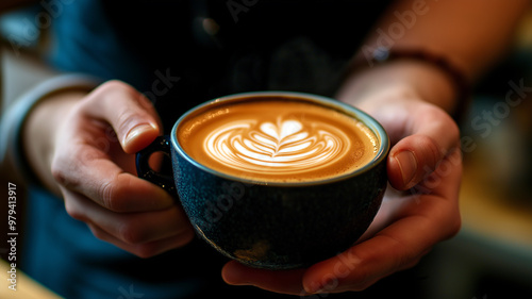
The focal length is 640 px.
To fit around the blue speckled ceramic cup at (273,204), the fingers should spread 109 mm.
